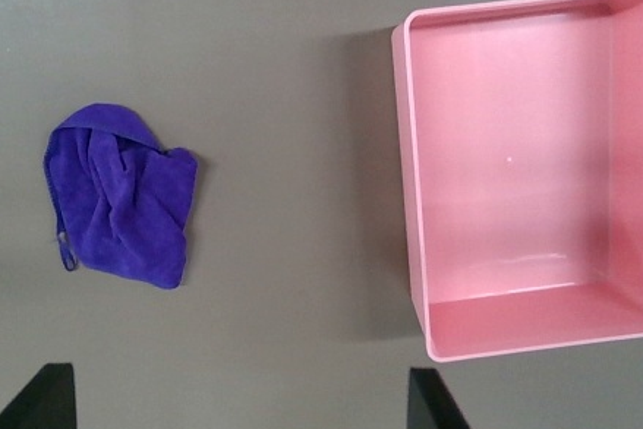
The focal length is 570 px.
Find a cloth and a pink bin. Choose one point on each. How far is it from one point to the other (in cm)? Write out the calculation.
Cloth: pixel (120, 188), depth ≈ 54.7 cm
Pink bin: pixel (542, 107), depth ≈ 57.2 cm
Difference across the image ≈ 42.8 cm
Depth difference = 57.2 - 54.7 = 2.5 cm
Total distance = sqrt(difference across the image^2 + depth difference^2) = sqrt(42.8^2 + 2.5^2) = 42.9 cm
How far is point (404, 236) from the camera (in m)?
0.60
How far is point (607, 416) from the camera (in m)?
0.66
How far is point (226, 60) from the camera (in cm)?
56.2
